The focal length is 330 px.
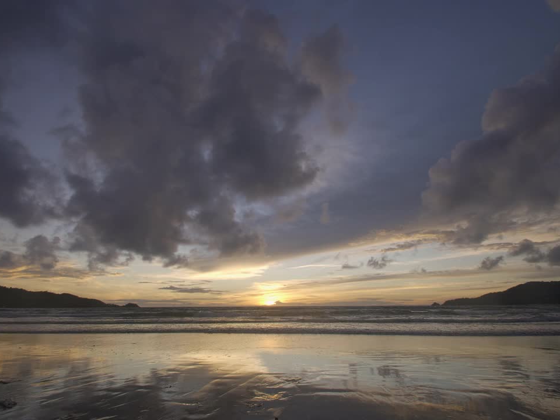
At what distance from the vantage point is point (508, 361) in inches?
487

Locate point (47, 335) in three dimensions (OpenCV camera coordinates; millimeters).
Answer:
(-16972, 9321, 23305)

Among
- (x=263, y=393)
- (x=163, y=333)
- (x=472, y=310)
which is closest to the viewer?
(x=263, y=393)

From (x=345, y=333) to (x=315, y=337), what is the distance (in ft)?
12.4

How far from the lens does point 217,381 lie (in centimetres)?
955

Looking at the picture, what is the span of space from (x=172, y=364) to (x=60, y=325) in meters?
28.2

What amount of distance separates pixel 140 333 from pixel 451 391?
75.1 feet

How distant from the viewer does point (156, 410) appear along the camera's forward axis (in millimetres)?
7017

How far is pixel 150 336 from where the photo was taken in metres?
22.6

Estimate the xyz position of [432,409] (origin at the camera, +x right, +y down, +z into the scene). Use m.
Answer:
(3.26, 4.31, 7.01)

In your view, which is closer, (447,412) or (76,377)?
(447,412)

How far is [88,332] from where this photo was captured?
25.5 metres

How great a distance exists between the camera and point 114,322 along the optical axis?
37018mm

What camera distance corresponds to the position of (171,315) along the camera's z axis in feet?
179

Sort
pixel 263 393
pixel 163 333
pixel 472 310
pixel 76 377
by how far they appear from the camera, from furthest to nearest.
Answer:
pixel 472 310 > pixel 163 333 > pixel 76 377 > pixel 263 393

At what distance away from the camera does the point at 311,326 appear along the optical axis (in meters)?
30.0

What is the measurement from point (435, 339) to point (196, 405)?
1778 centimetres

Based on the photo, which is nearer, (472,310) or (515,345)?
(515,345)

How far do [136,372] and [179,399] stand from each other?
3.98m

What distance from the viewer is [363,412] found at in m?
6.84

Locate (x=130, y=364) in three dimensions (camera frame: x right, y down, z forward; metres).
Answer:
(-5.73, 6.00, 12.31)

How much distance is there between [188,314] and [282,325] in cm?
3070

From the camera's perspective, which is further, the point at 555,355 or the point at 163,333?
the point at 163,333
